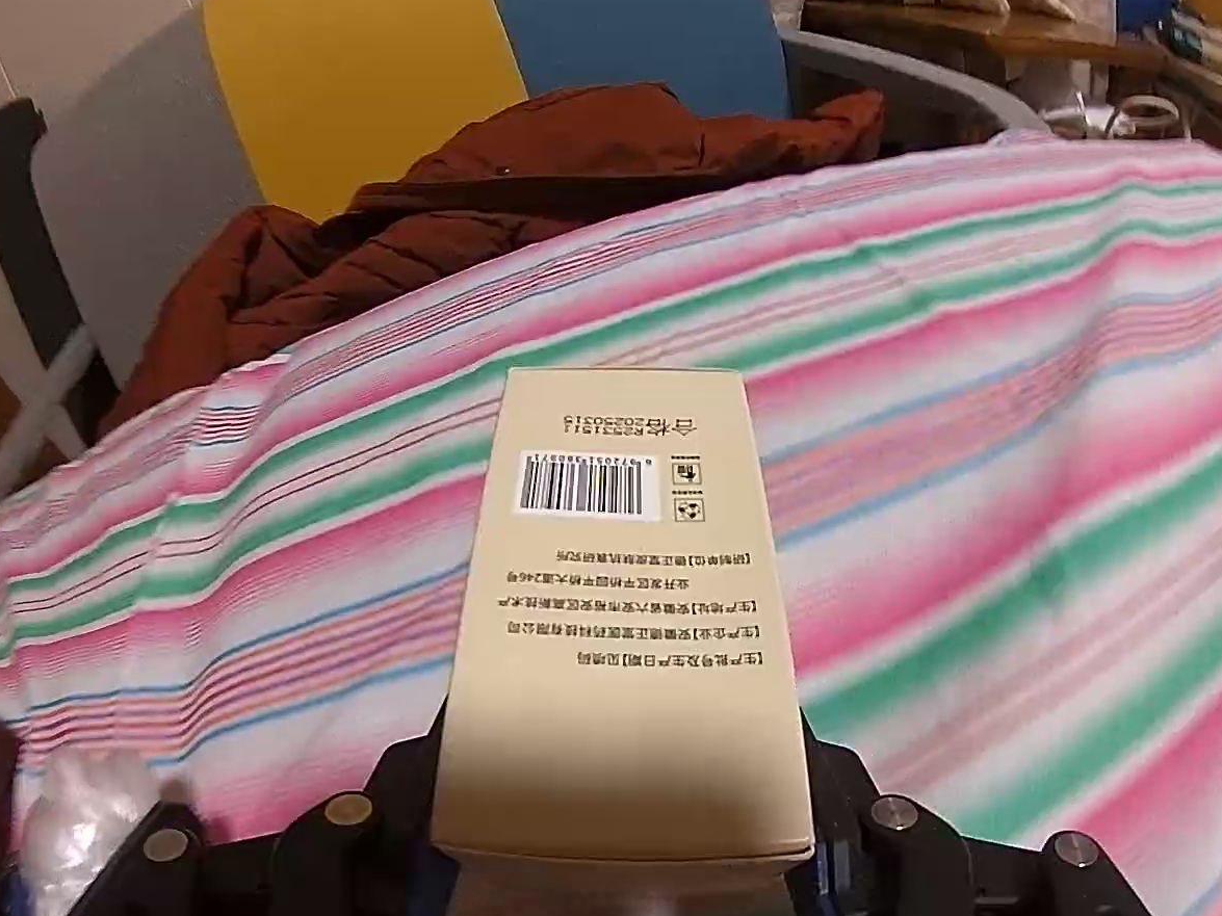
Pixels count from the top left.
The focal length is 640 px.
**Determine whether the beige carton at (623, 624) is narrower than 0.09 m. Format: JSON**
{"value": true}

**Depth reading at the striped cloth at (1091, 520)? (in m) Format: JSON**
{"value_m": 0.150}

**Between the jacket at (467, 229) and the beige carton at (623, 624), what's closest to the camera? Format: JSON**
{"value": "beige carton"}

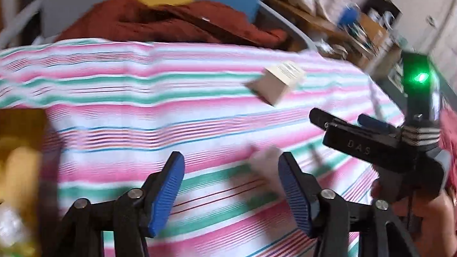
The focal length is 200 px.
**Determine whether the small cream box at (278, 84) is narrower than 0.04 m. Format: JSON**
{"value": false}

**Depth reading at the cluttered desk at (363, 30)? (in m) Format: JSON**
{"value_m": 1.665}

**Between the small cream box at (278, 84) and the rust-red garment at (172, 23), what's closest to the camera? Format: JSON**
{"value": "small cream box"}

